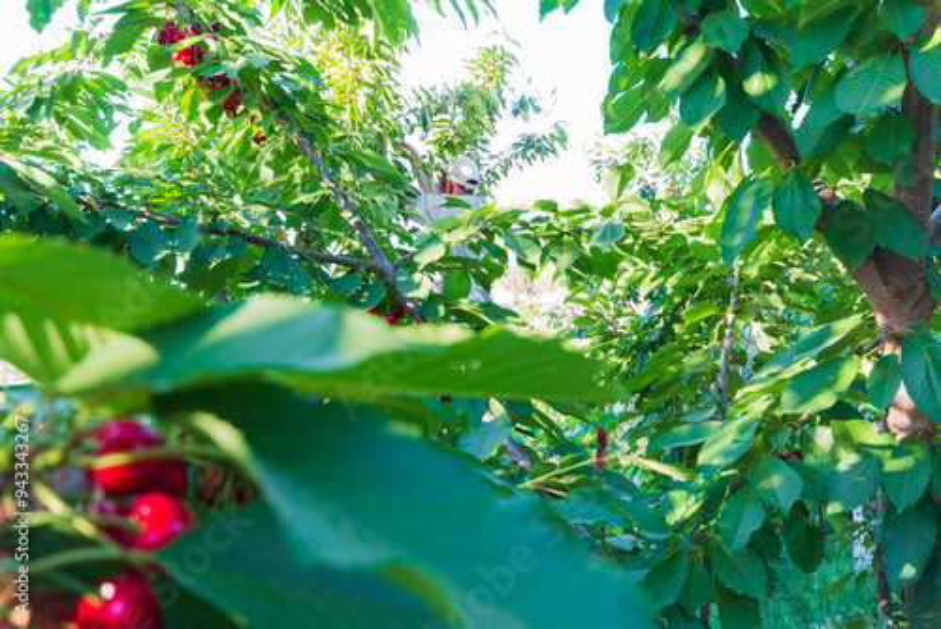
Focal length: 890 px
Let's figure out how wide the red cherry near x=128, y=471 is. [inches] 0.8
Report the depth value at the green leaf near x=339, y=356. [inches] 8.2
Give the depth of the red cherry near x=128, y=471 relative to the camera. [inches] 9.0
